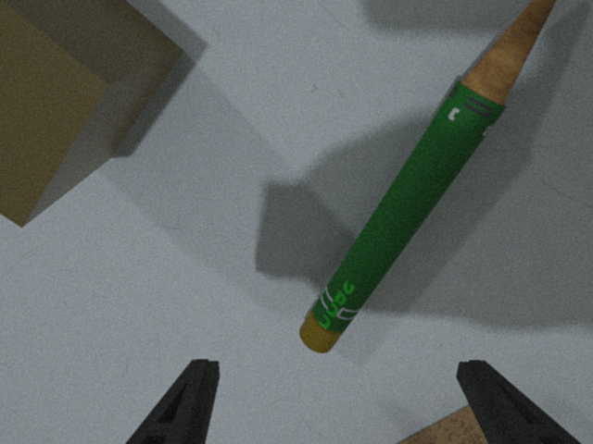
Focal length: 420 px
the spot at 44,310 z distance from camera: 14 cm.
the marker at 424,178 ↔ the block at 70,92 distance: 7 cm.
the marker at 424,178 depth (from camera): 9 cm.
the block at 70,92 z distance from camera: 6 cm.
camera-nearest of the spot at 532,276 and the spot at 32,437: The spot at 532,276.
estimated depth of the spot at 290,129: 10 cm.
